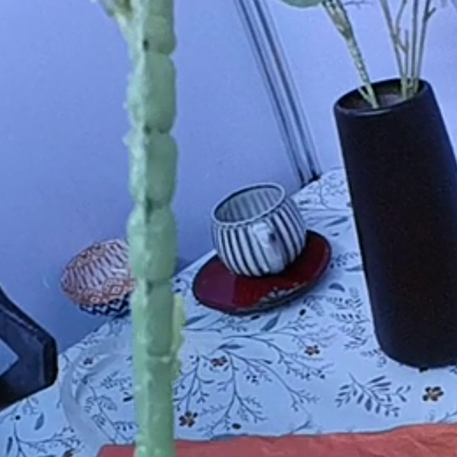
**Question:** If this photo were mirrored horizontally, which would appear on the right, the white mug or the black vase?
Options: the white mug | the black vase
**Answer:** the white mug

**Question:** Ignoring the half of the frame that the black vase is missing from, which half remains to look at, left or right?
Options: right | left
**Answer:** right

**Question:** If someone wrongly assumed the white mug and the black vase were equally far from the camera, would they overestimate or underestimate how big the black vase is compared with the white mug?
Options: underestimate | overestimate
**Answer:** overestimate

